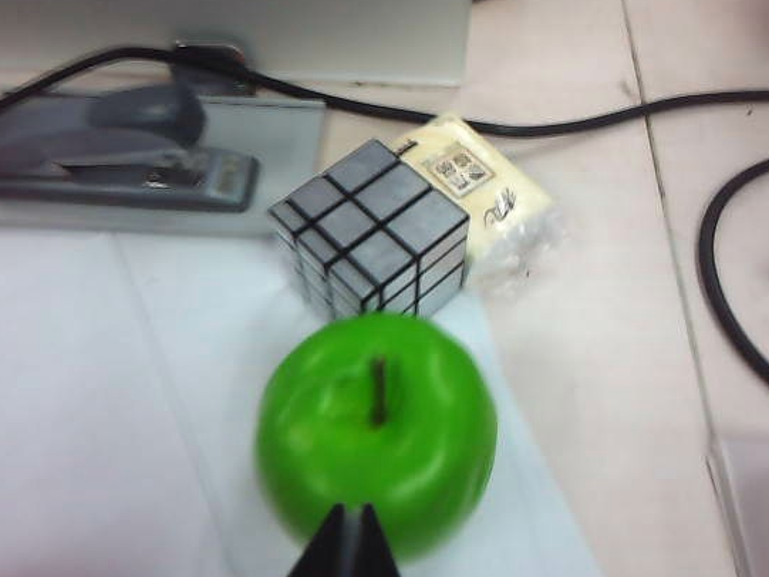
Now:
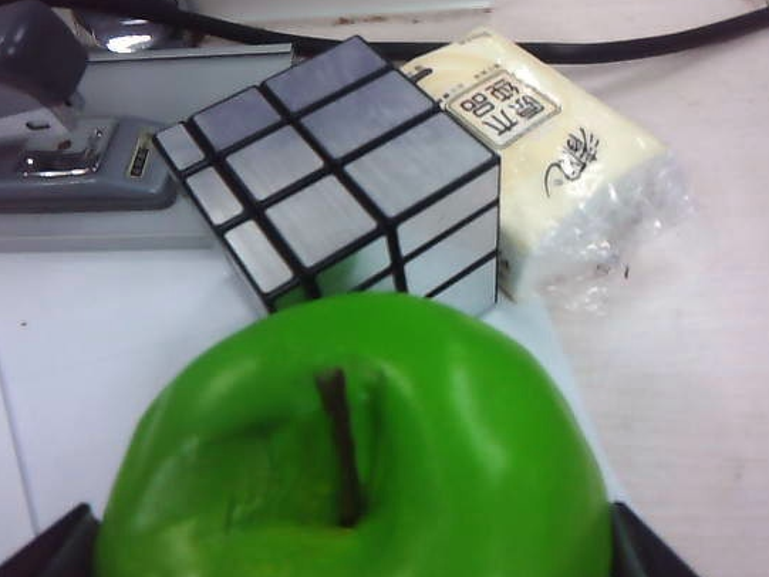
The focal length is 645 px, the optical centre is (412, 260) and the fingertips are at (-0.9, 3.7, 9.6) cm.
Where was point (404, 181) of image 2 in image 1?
[420, 231]
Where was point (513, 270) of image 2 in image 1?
[465, 271]
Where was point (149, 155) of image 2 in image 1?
[233, 176]
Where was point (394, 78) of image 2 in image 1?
[403, 169]
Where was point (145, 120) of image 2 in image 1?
[228, 151]
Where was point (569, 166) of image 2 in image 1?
[498, 212]
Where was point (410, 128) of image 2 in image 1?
[417, 200]
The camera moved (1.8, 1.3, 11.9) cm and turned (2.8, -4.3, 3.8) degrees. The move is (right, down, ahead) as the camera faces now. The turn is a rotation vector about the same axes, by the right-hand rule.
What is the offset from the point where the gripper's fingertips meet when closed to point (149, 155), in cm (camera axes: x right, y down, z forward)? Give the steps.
In image 1: (233, 176)
Lens distortion: small
Without the rotation = (233, 176) rotated by (-2.8, 4.3, -3.8) degrees = (281, 219)
Shift in x = 281 - 149 = 132 px
Pixels from centre = 281 - 412 = -131 px
Depth = (focal length * move right - pixels from centre * move ahead) / shift = (645 * 1.8 - (-131) * 11.9) / 132 = (1161 - (-1558.9)) / 132 = 2719.9 / 132 = 20.6 cm
Right of the camera = (x - centre x) * depth / focal length = (149 - 412) * 20.6 / 645 = -8.4 cm
Down from the camera = (y - centre y) * depth / focal length = (155 - 260) * 20.6 / 645 = -3.4 cm
Offset = (right, down, depth) - fingertips = (-8.4, -3.4, 20.6) - (-0.9, 3.7, 9.6) = (-7.5, -7.1, 11.0) cm
Between the fingers? no
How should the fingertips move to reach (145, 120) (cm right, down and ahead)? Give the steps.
In image 1: (228, 151)
Lens distortion: small
Without the rotation = (228, 151) rotated by (-2.8, 4.3, -3.8) degrees = (275, 195)
Shift in x = 275 - 145 = 130 px
Pixels from centre = 275 - 412 = -137 px
Depth = (focal length * move right - pixels from centre * move ahead) / shift = (645 * 1.8 - (-137) * 11.9) / 130 = (1161 - (-1630.3)) / 130 = 2791.3 / 130 = 21.5 cm
Right of the camera = (x - centre x) * depth / focal length = (145 - 412) * 21.5 / 645 = -8.9 cm
Down from the camera = (y - centre y) * depth / focal length = (120 - 260) * 21.5 / 645 = -4.7 cm
Offset = (right, down, depth) - fingertips = (-8.9, -4.7, 21.5) - (-0.9, 3.7, 9.6) = (-8.0, -8.4, 11.9) cm
Between the fingers? no
